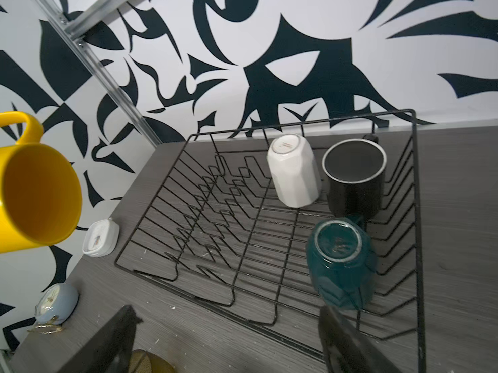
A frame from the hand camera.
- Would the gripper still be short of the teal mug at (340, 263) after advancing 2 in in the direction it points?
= Yes
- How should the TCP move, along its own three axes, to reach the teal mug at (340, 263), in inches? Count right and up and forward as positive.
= (+4.7, -3.3, +4.4)
